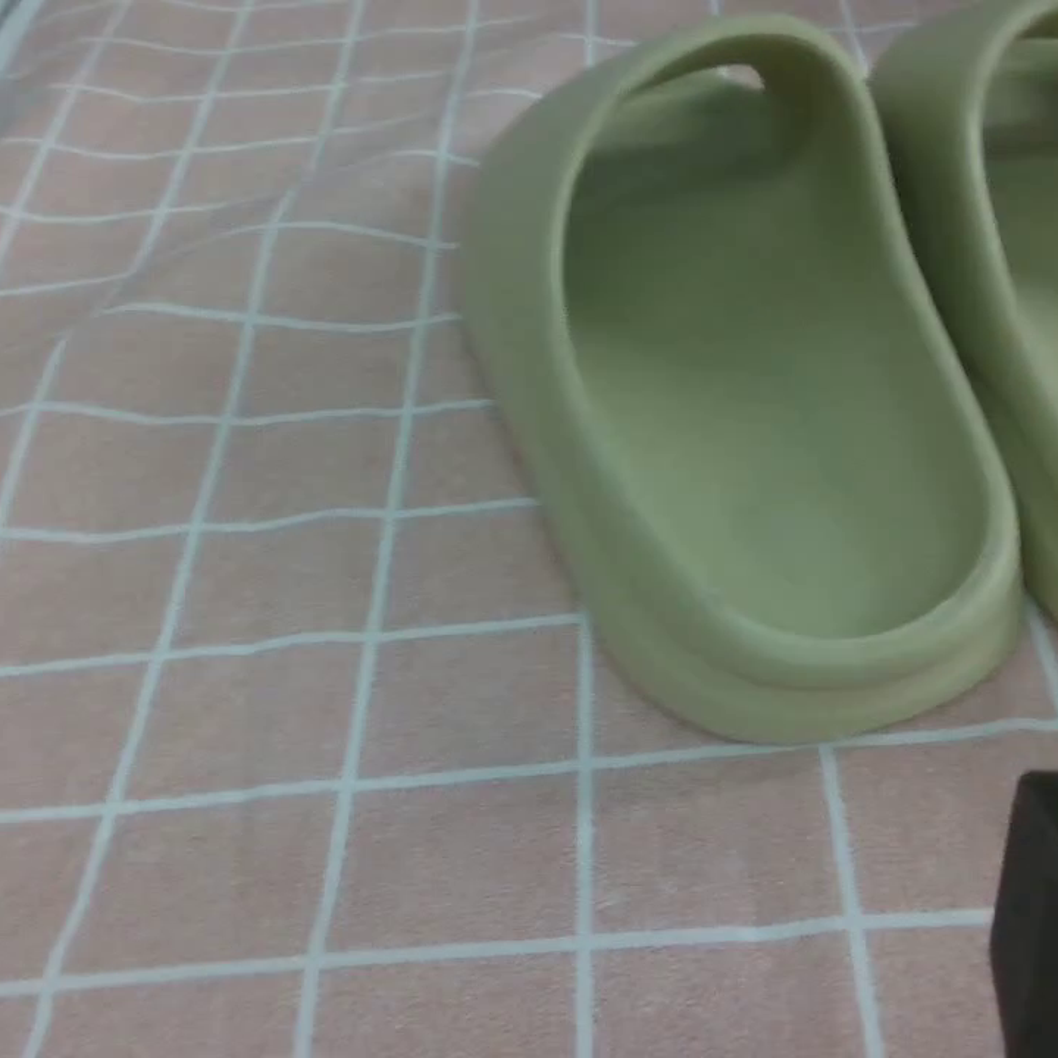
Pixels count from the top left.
Along the camera's viewing axis, the green slides near column 776, row 397 is 0.319 m out.
A gripper closing on the green slides near column 776, row 397 needs an opening of about 0.099 m.
